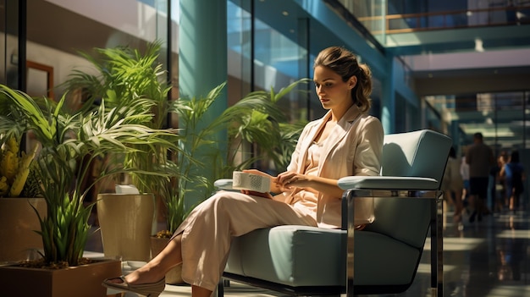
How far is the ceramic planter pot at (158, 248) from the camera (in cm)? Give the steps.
Edges: (153, 236), (179, 285)
Real size ≈ 35.7 cm
Size in the image = √((179 − 153)² + (285 − 236)²) = 55 px
Focal length ≈ 730 px
Depth = focal length × real size ÷ size in the image = 730 × 35.7 ÷ 55 = 473.8 cm
